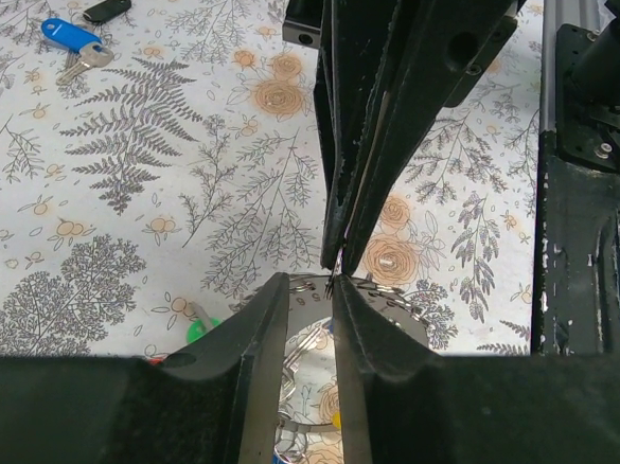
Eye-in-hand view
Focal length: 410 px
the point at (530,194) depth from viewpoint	338 millimeters.
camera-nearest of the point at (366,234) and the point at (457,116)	The point at (366,234).
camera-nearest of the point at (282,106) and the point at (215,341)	The point at (215,341).
